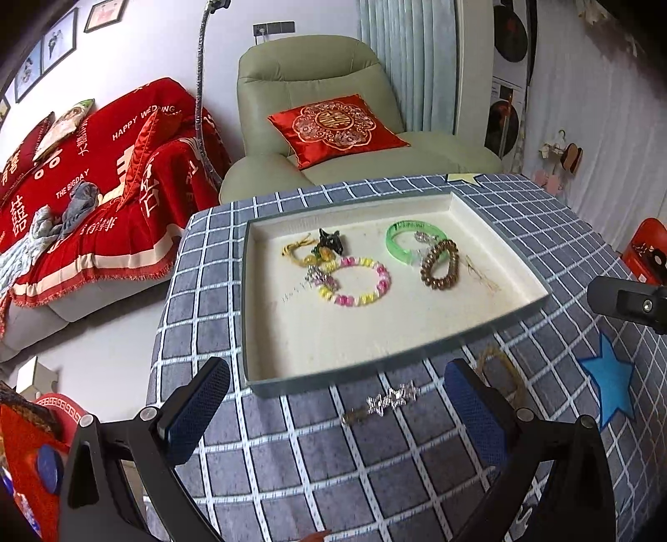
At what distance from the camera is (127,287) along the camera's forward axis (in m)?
0.789

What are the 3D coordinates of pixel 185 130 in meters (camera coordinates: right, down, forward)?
(-0.693, -0.713, 0.874)

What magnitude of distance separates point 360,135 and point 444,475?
0.945m

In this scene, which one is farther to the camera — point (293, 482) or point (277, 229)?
point (277, 229)

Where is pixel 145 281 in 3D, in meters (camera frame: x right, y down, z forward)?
(-0.758, -0.016, 0.819)

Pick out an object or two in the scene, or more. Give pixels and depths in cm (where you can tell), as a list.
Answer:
- brown coil tie [440,264]
- red stool [650,231]
- silver clip [392,400]: 17.5 cm
- cream tray [333,337]: 21.6 cm
- green bangle [407,241]
- silver brooch [321,277]: 25.1 cm

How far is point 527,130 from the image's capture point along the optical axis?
1535 mm

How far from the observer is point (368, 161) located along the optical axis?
73.8 centimetres

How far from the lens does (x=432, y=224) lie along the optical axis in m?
0.328

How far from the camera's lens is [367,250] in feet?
0.955

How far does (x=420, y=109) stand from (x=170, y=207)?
47.20 inches

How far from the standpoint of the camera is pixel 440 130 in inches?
39.38

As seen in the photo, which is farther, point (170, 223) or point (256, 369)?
point (170, 223)

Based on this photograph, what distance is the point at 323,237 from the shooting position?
0.283 metres

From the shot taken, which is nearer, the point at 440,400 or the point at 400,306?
the point at 440,400

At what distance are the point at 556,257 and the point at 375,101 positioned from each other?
113.2 centimetres

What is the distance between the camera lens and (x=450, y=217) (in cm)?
34.2

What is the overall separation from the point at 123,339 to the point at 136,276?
387mm
